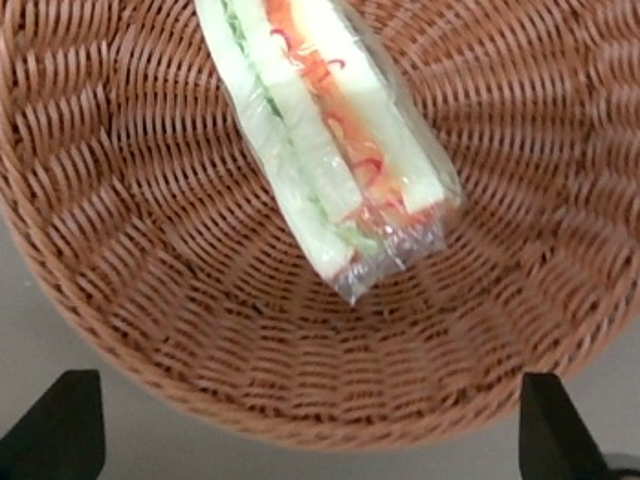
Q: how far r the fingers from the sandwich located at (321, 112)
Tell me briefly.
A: 98 mm.
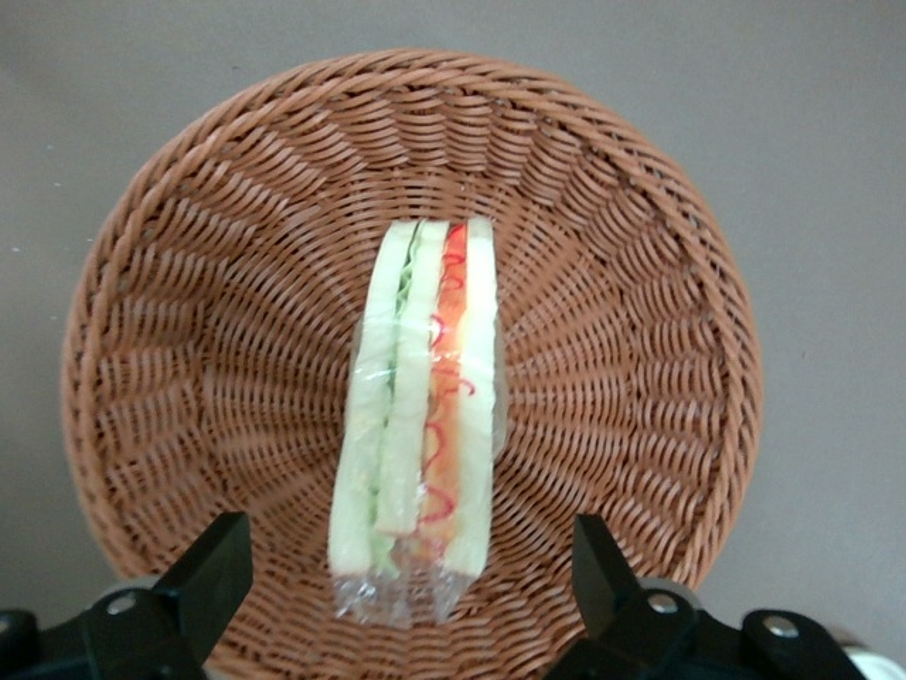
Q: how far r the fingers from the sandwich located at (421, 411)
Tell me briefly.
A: 37 mm.
